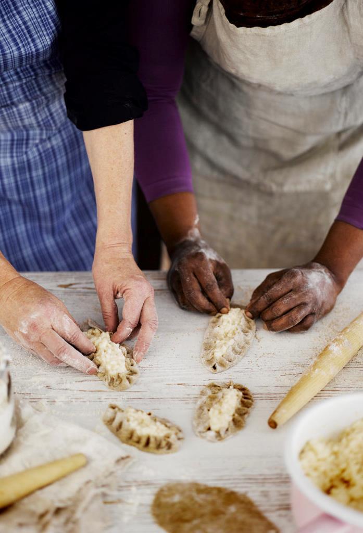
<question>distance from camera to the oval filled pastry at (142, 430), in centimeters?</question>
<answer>100.0</answer>
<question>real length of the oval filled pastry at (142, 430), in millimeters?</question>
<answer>105</answer>
